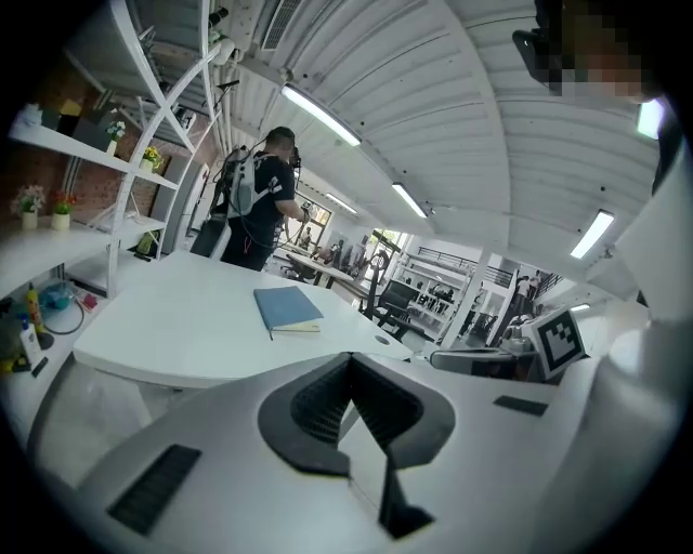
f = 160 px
[request] Which object has the greater depth, the spot at pixel [322, 345] or the spot at pixel [291, 127]?
[reply] the spot at pixel [291, 127]
[request] camera to the person at [263, 201] distance pls
[reply] 88.0 cm
[request] Can you tell how far the blue notebook is from the camera?
[reply] 42.8 cm
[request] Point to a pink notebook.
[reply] This image doesn't seem to have a pink notebook in it.
